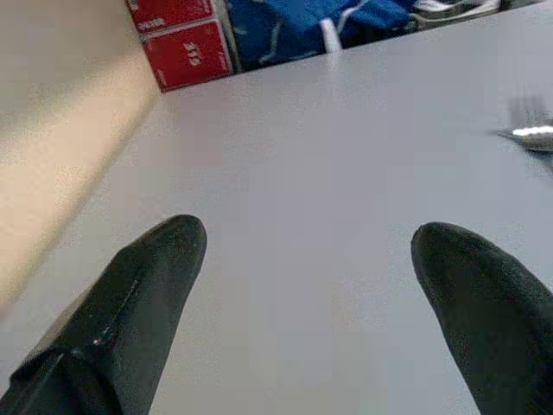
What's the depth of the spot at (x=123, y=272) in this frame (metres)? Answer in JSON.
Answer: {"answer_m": 0.068}
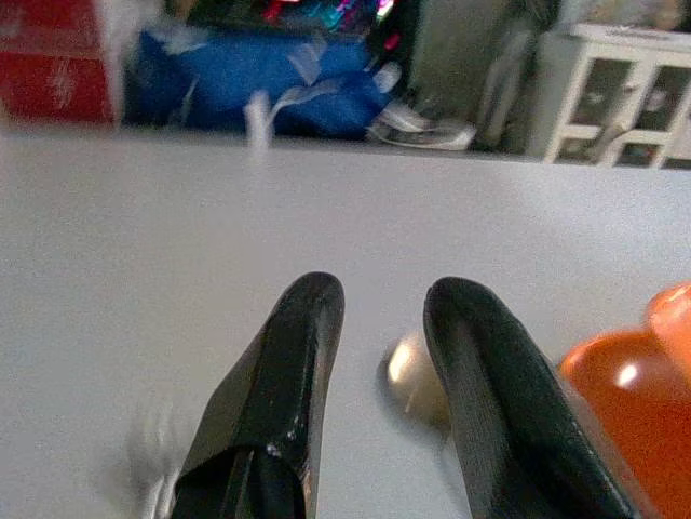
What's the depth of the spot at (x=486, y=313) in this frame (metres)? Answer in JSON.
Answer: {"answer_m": 0.080}
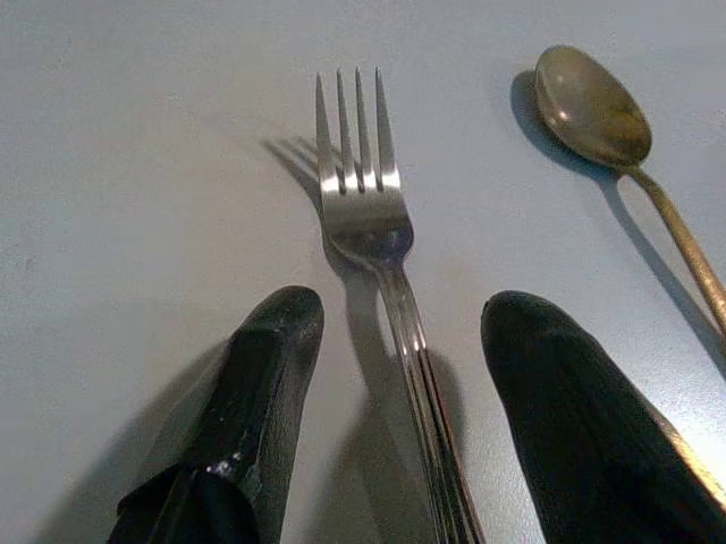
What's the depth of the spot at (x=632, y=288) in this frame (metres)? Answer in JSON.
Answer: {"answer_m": 0.131}
